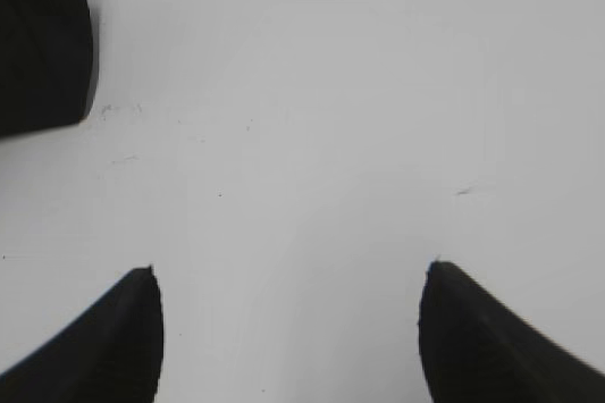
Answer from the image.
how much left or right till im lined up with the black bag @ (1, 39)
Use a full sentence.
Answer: Measured sideways from the fingers, the position of the black bag @ (1, 39) is 0.196 m to the left.
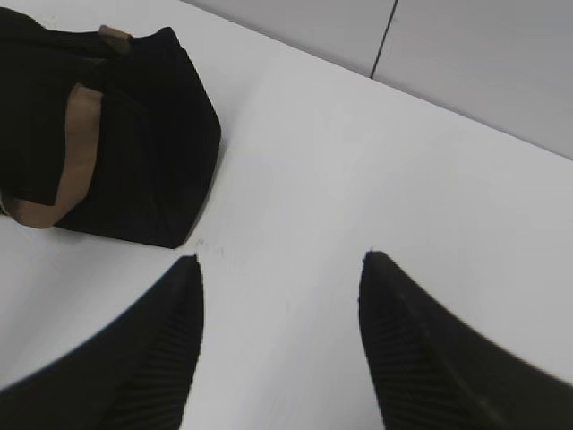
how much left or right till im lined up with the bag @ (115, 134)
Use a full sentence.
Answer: Measured sideways from the fingers, the position of the bag @ (115, 134) is 0.133 m to the left.
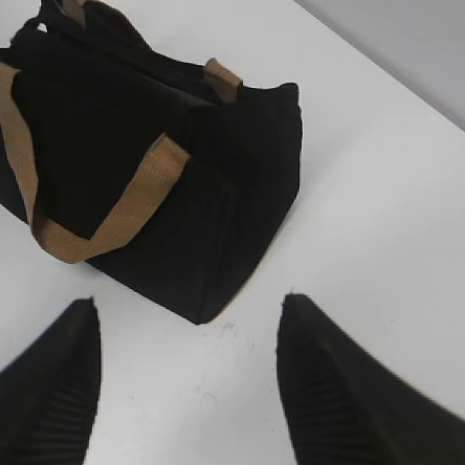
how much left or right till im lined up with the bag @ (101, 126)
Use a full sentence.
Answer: Measured sideways from the fingers, the position of the bag @ (101, 126) is 0.054 m to the left.
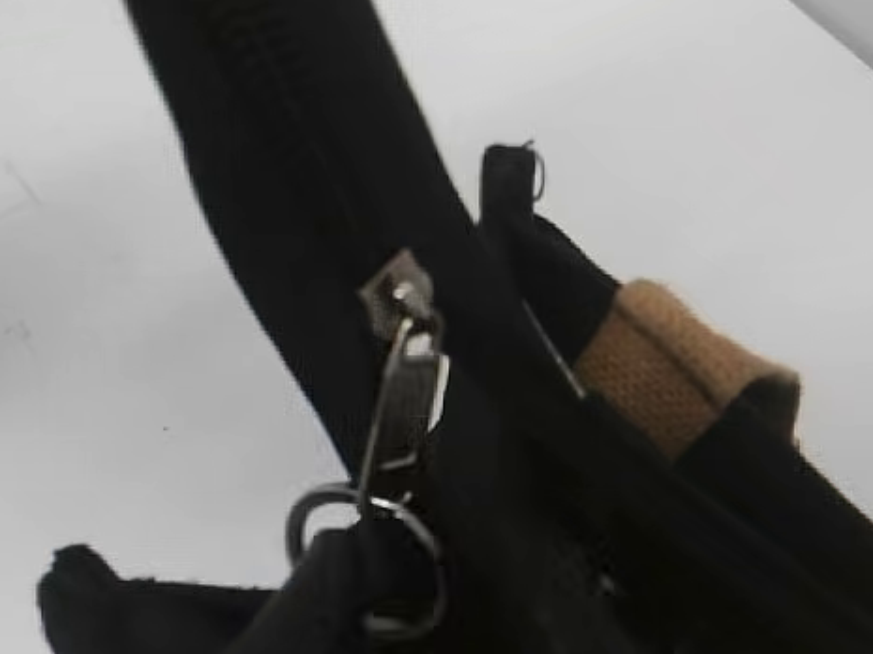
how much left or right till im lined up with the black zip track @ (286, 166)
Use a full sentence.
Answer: Measured sideways from the fingers, the position of the black zip track @ (286, 166) is 0.014 m to the left.
